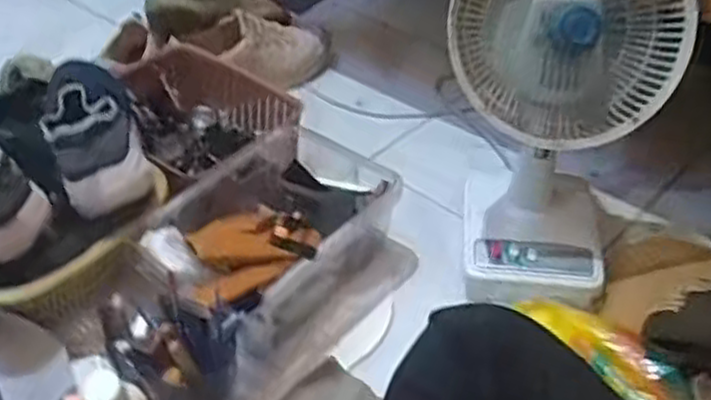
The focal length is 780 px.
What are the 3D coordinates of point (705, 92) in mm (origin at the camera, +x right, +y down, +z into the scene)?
(511, -158, 1173)

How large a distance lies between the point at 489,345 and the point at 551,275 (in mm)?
267

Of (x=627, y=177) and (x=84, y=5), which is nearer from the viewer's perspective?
(x=627, y=177)

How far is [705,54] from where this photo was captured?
107.7 centimetres

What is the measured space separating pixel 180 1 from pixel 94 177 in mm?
374

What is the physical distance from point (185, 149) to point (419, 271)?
12.11 inches

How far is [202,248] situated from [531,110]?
34.3 centimetres

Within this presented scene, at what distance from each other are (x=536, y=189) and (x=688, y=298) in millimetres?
180

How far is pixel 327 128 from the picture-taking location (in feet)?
3.411

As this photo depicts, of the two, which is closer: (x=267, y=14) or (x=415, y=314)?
(x=415, y=314)

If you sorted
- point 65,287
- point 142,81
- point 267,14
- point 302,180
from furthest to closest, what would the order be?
point 267,14 → point 142,81 → point 302,180 → point 65,287

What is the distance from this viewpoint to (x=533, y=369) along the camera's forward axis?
525 mm

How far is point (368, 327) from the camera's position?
0.775 m

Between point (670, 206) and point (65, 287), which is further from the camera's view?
point (670, 206)

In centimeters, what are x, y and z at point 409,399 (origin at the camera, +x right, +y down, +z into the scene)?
(3.4, 12.9, 50.6)

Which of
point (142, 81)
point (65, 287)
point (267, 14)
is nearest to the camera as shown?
point (65, 287)

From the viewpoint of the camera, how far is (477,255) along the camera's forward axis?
794 millimetres

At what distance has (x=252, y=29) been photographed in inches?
41.23

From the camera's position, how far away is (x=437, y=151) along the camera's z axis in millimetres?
988

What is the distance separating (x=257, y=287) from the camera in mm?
706

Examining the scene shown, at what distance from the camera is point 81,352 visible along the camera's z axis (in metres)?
0.734

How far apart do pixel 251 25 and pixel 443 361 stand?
2.149 ft

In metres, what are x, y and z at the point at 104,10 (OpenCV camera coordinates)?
(-0.385, -0.291, 1.169)
